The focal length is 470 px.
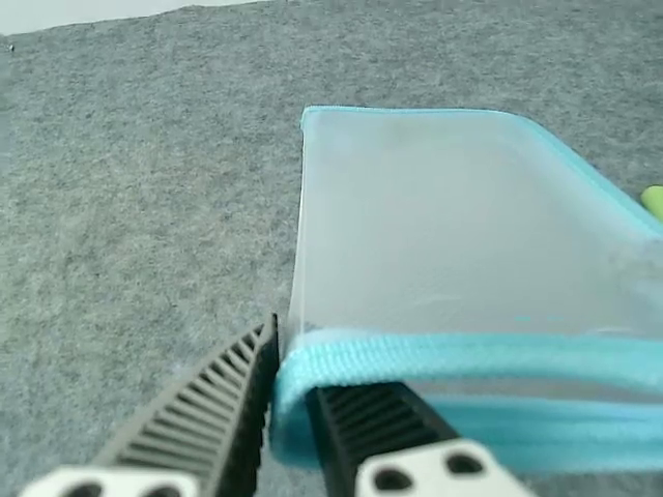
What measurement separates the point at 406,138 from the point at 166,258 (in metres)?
0.14

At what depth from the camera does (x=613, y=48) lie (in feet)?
1.02

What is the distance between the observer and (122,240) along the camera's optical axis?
0.26 meters

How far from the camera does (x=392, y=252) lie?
20.8cm

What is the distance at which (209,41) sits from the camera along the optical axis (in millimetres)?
366

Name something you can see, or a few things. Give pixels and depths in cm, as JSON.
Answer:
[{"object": "green pen", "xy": [655, 202], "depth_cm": 22.3}, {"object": "pouch", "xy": [445, 238], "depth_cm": 21.1}]

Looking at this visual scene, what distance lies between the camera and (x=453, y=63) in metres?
0.32

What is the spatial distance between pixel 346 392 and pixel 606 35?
0.34 metres

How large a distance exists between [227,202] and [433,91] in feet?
0.50

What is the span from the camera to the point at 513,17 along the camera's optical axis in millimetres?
344

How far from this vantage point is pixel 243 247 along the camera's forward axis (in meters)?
0.24

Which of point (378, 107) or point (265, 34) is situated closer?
point (378, 107)

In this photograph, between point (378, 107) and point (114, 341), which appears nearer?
point (114, 341)

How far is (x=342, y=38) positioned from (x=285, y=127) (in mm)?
102

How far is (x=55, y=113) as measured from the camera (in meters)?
0.33

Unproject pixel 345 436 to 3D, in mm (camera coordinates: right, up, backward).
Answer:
(3, -35, -87)

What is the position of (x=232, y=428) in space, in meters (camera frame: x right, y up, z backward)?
(-0.018, -0.033, -0.086)

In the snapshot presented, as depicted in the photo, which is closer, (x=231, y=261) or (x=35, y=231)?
(x=231, y=261)
